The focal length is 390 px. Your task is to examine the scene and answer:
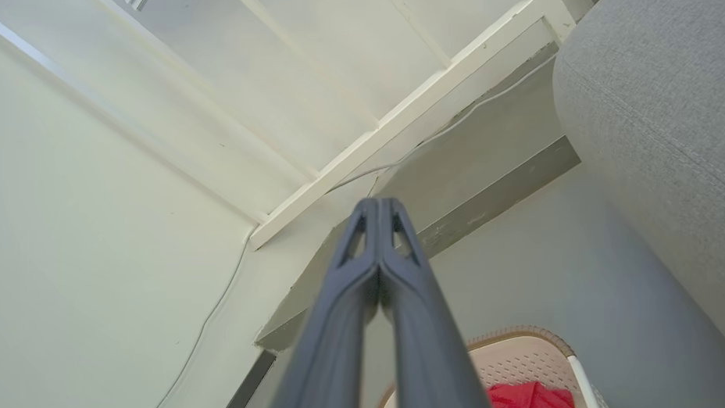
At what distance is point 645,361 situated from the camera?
445mm

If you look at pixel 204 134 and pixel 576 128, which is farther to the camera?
pixel 204 134

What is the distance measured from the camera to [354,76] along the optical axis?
0.983 metres

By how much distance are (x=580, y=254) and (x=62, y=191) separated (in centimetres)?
99.3

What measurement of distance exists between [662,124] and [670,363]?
32.4cm

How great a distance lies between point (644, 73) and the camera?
0.272 m

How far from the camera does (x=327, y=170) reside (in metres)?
0.868

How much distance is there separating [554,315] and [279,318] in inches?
26.82

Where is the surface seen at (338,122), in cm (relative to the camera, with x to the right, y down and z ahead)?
(-6.5, -22.7, 105.0)

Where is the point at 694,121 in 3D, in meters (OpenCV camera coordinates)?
(0.207, -0.051, 0.227)

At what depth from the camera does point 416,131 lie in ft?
3.305

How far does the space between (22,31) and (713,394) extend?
1256 millimetres

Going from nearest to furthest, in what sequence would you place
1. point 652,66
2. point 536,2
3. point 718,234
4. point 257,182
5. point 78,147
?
point 718,234, point 652,66, point 536,2, point 78,147, point 257,182

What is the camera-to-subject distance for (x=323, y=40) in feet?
3.057

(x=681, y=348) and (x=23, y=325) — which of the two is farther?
(x=23, y=325)

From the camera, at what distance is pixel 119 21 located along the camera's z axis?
27.90 inches

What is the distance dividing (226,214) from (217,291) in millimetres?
190

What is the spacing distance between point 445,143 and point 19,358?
1.022 metres

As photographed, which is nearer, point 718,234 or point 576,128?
point 718,234

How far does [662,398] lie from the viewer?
0.414 metres

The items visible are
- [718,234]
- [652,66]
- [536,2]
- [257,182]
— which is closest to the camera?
[718,234]

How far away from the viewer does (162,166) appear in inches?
34.75

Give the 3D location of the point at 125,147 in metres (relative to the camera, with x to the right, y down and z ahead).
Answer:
(-0.531, -0.127, 0.846)
